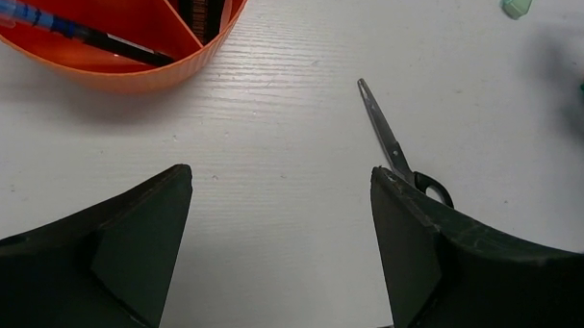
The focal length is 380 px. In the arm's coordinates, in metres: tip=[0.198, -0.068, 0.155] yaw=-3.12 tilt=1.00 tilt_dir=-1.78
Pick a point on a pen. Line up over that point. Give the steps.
Pen: pixel (10, 12)
Where the gripper would land: (222, 166)
Offset right in the picture ≈ -0.110 m
Offset up in the picture ≈ 0.072 m
Picture right, in the arm's axes = (cos(yaw), sin(yaw)) = (cos(-3.12), sin(-3.12)) = (-1.000, -0.022)
Picture up, in the arm's axes = (-sin(yaw), cos(yaw)) = (0.022, -1.000)
Move = offset right × picture right + offset up × picture up = -0.110 × (-1.000, -0.022) + 0.072 × (0.022, -1.000) = (0.112, -0.070) m
New position = tip + move = (0.198, -0.068) + (0.112, -0.070) = (0.310, -0.138) m
Distance to move = √(0.112² + (-0.070)²) = 0.132 m
Lined up before moving (within 0.02 m)? 0.132 ≥ 0.02, so no
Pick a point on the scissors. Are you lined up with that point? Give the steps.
Scissors: pixel (418, 180)
Where the gripper would land: (222, 166)
Offset right in the picture ≈ 0.173 m
Offset up in the picture ≈ -0.013 m
Picture right, in the arm's axes = (cos(yaw), sin(yaw)) = (cos(-3.12), sin(-3.12)) = (-1.000, -0.022)
Picture up, in the arm's axes = (-sin(yaw), cos(yaw)) = (0.022, -1.000)
Move = offset right × picture right + offset up × picture up = 0.173 × (-1.000, -0.022) + (-0.013) × (0.022, -1.000) = (-0.173, 0.009) m
New position = tip + move = (0.198, -0.068) + (-0.173, 0.009) = (0.025, -0.059) m
Distance to move = √((-0.173)² + 0.009²) = 0.173 m
Lined up (within 0.02 m)? 0.173 ≥ 0.02, so no
